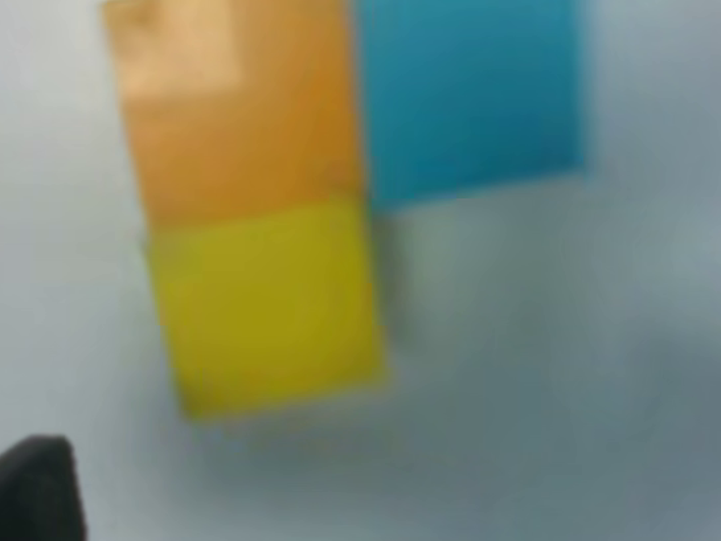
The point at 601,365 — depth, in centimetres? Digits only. 20.2
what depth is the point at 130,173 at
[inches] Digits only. 7.3
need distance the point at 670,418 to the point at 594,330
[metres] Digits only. 0.032
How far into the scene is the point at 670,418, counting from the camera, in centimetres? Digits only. 20.7
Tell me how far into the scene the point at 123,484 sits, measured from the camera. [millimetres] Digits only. 200
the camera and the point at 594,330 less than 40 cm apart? Yes
